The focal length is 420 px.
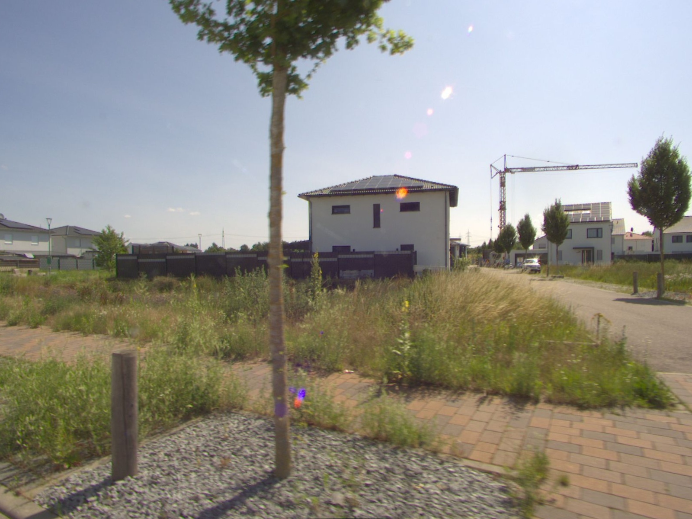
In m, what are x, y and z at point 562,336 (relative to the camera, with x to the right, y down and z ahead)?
(3.35, 1.14, 6.52)

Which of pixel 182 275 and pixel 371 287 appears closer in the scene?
pixel 371 287

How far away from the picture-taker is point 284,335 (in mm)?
7427

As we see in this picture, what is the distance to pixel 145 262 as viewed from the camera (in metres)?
32.9

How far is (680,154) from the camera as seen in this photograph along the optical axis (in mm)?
16554

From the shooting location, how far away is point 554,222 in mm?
33119

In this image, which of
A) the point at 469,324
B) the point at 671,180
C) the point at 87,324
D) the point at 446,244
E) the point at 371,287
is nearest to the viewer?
the point at 469,324

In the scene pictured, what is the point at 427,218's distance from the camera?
102ft

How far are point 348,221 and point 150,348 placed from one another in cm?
2598

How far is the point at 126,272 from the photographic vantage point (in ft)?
109

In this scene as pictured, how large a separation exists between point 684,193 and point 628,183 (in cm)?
187

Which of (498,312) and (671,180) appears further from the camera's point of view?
(671,180)

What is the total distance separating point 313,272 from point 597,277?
27.4 meters

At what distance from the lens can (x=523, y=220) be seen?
4868 centimetres

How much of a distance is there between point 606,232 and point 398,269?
4254 centimetres

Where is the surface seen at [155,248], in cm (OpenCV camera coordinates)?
(-1501, -85, 3350)

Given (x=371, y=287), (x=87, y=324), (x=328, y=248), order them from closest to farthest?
(x=87, y=324), (x=371, y=287), (x=328, y=248)

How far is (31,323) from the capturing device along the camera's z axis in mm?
9575

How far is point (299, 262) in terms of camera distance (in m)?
29.7

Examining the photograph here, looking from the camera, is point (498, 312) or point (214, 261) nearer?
point (498, 312)

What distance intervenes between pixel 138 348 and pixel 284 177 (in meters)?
5.77

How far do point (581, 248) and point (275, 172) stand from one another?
208ft

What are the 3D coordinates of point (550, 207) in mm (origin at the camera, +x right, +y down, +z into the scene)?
(16104, -3930, 33434)
